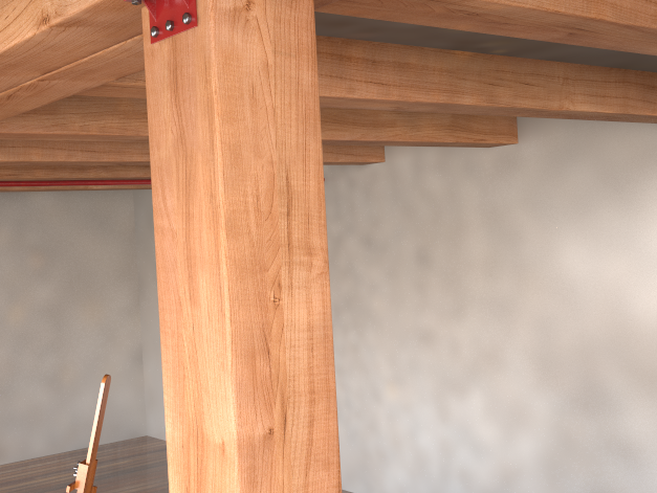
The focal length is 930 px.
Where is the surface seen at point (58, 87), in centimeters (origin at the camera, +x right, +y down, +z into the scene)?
(-94, -55, 317)

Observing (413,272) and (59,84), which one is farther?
(413,272)

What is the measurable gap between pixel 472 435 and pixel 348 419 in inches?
60.4

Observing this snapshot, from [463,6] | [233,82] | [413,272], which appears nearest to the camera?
[233,82]

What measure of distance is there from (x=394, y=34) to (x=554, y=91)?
4.57 ft

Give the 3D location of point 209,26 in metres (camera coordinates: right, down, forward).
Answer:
(-0.25, -0.47, 1.95)

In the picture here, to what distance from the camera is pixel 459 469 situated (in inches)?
314

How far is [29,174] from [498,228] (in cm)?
392

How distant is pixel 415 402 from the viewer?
831 cm

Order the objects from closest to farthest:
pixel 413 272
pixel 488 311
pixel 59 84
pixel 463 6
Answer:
pixel 463 6, pixel 59 84, pixel 488 311, pixel 413 272

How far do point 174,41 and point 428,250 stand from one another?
6183 mm

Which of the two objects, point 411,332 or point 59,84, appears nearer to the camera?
point 59,84

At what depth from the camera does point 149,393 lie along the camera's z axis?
11.9 meters

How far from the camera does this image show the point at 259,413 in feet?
6.55

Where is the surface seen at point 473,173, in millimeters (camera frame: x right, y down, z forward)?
(1176, -600, 7676)

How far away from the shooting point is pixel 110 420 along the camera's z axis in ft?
38.3

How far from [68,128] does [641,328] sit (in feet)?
13.6

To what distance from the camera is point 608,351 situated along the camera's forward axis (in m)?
6.83

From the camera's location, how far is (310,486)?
208cm

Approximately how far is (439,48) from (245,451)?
9.99ft

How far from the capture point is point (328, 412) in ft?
6.96

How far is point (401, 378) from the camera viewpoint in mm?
8423

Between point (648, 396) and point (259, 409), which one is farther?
point (648, 396)
